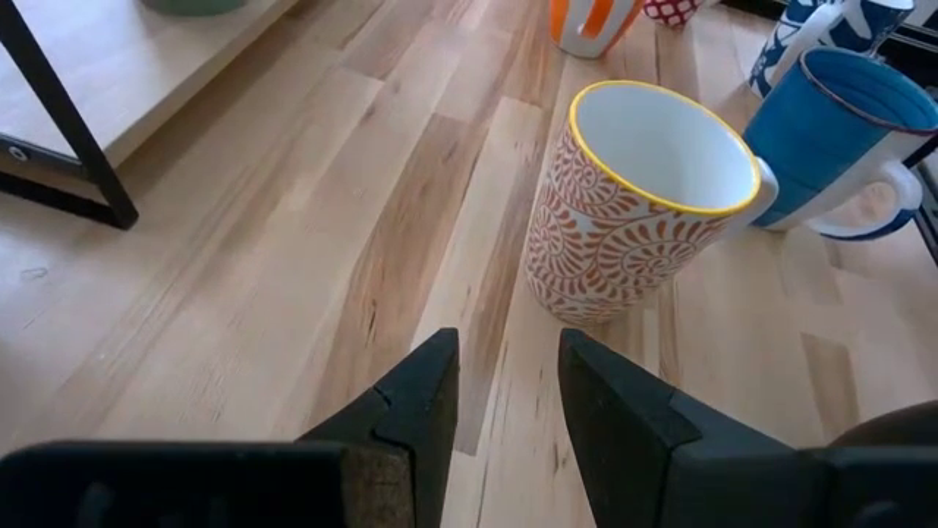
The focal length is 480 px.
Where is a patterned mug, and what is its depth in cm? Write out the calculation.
Pixel: (682, 169)
Endpoints: (525, 255), (719, 119)
Size in pixels = sqrt((719 - 525)^2 + (255 - 119)^2) = 237 px
True size: about 11.5 cm
Distance = focal length * true size / size in pixels = 480 * 11.5 / 237 = 23.3 cm
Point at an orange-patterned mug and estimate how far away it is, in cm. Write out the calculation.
Pixel: (581, 37)
Endpoints: (550, 29), (625, 29)
Size in pixels = 625 - 550 = 75 px
True size: about 6.7 cm
Distance = focal length * true size / size in pixels = 480 * 6.7 / 75 = 42.9 cm
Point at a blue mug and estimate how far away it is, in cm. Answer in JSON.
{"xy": [844, 118], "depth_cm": 26.5}
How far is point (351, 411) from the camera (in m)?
0.07
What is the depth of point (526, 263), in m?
0.28
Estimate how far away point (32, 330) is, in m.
0.21
